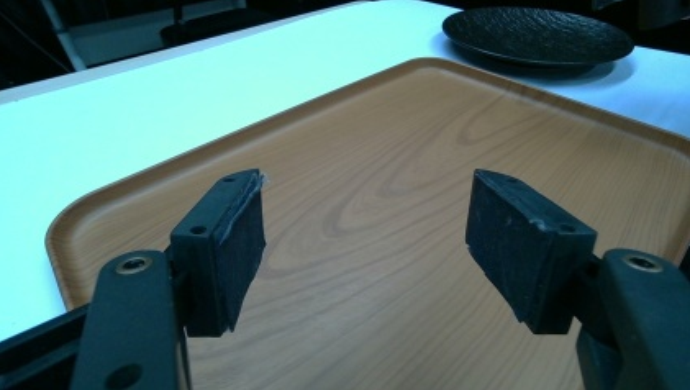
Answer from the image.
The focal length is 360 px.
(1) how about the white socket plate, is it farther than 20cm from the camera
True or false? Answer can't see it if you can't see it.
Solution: can't see it
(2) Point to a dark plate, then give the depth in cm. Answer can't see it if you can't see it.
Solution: (540, 35), 44.9cm
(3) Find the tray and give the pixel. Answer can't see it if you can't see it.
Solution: (390, 146)
